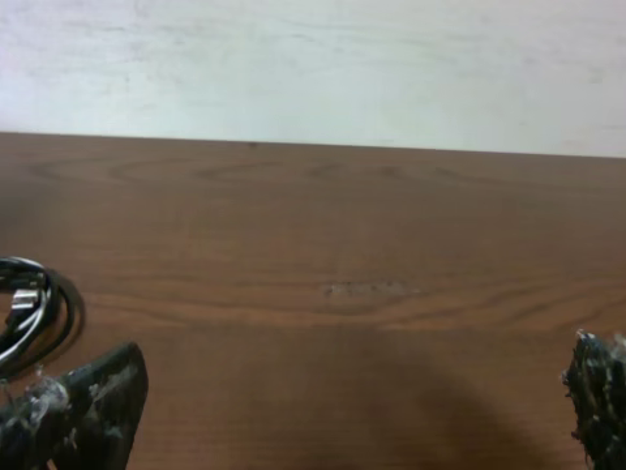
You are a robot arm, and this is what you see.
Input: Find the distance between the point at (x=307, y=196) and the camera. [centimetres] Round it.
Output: 47 centimetres
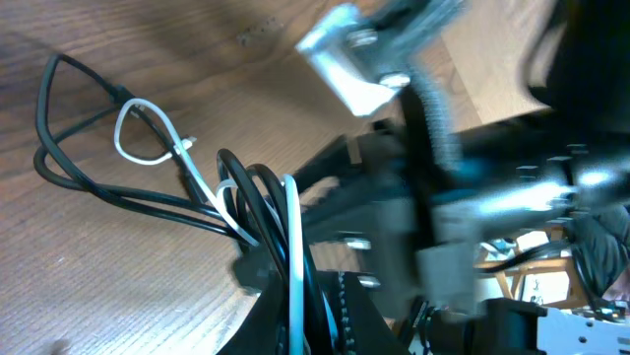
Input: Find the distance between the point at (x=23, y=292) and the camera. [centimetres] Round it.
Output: 21 centimetres
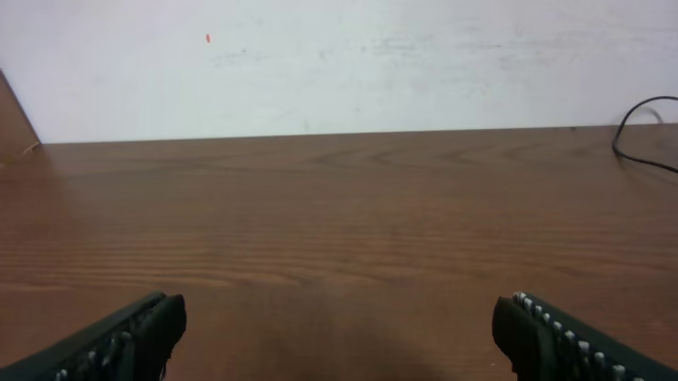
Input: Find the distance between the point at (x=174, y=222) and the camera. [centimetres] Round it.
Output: 41 centimetres
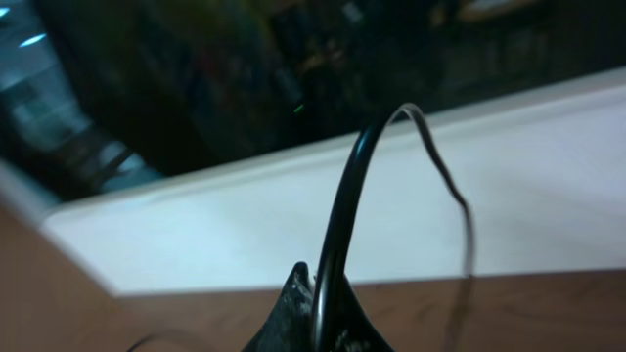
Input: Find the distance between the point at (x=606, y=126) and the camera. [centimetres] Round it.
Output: 45 centimetres
